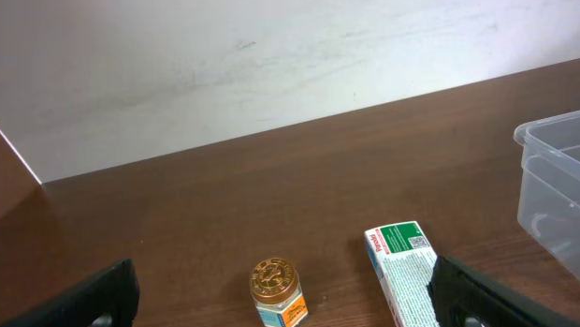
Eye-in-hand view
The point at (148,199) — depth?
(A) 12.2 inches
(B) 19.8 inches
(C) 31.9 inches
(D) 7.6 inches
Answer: B
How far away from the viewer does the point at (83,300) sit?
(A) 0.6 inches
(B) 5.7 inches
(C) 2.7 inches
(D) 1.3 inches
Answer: C
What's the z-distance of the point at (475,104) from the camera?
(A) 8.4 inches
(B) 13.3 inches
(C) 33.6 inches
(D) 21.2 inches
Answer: D
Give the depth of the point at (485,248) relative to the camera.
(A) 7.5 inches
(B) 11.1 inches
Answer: B
